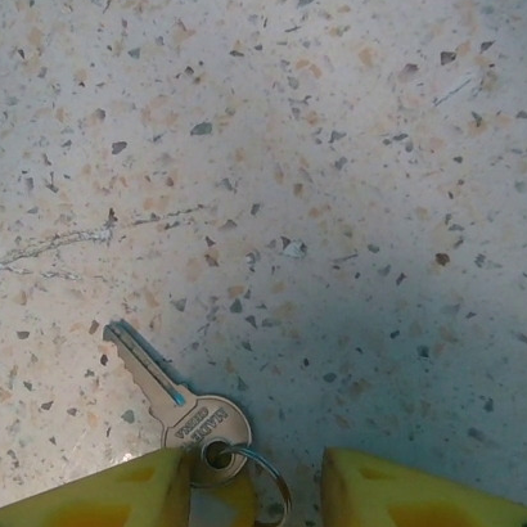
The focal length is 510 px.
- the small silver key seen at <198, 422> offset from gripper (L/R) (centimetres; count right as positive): -1.1
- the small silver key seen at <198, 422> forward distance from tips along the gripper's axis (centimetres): 1.0
